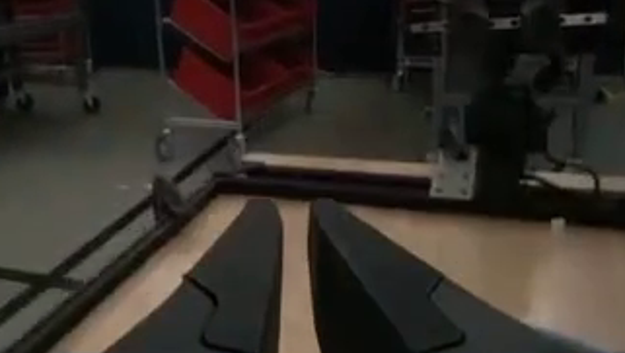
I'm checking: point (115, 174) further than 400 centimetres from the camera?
No
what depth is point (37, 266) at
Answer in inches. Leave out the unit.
78.2
